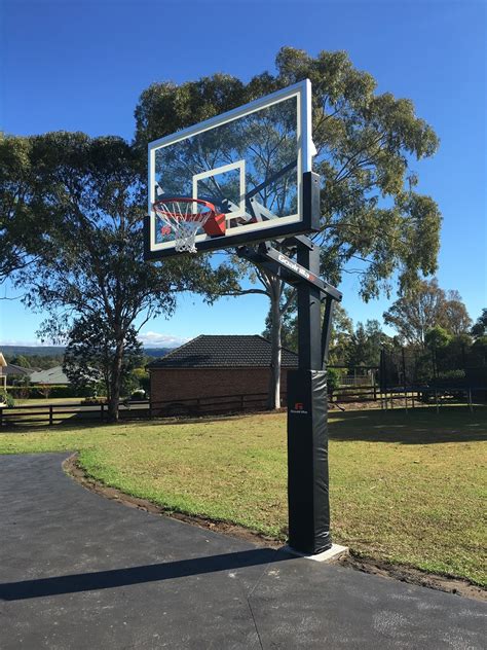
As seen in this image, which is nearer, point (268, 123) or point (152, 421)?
point (268, 123)

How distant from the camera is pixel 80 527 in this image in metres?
6.13

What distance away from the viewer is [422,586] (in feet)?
13.9

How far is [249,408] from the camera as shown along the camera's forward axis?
27953mm

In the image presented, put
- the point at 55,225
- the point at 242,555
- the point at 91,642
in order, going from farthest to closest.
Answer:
the point at 55,225 > the point at 242,555 > the point at 91,642

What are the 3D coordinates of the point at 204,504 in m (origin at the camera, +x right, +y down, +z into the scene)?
(-0.52, 2.44, 7.01)

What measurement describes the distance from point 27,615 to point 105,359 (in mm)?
22214

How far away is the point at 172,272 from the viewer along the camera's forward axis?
76.5 feet

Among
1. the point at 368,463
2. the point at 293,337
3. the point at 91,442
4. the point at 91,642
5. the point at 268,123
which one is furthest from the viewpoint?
the point at 293,337

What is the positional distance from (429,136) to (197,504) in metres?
22.2

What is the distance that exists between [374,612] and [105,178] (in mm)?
23517

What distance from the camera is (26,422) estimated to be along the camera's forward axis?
23.8 metres

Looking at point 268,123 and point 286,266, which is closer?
point 286,266

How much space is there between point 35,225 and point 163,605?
2023 cm

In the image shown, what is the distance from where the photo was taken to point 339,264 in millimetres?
25391

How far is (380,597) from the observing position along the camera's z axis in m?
4.05

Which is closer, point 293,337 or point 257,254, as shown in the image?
point 257,254

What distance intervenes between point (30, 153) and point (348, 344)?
57999 millimetres

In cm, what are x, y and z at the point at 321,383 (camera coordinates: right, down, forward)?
(80, 60, 534)

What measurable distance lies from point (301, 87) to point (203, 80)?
18.4m

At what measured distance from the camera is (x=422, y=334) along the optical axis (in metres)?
59.0

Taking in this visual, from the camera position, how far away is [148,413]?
26.4 meters

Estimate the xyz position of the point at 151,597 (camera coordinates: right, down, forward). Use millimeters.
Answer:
(-742, 2192, 4152)
